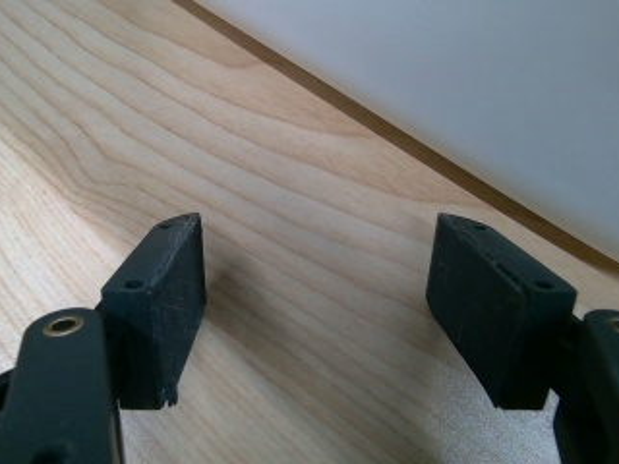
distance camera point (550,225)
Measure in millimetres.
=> 122mm
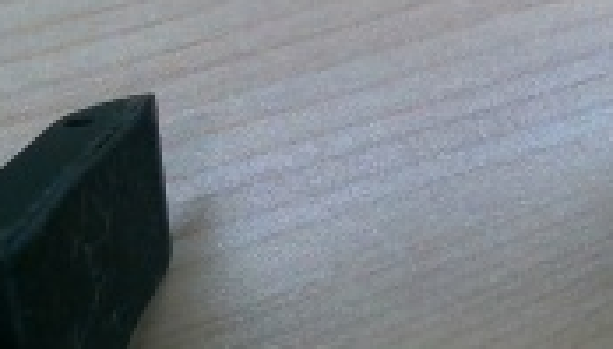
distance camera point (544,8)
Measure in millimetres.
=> 117mm
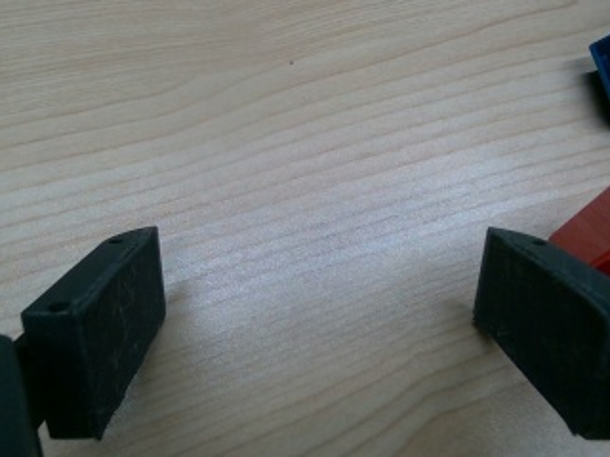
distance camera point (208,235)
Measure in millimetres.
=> 112mm
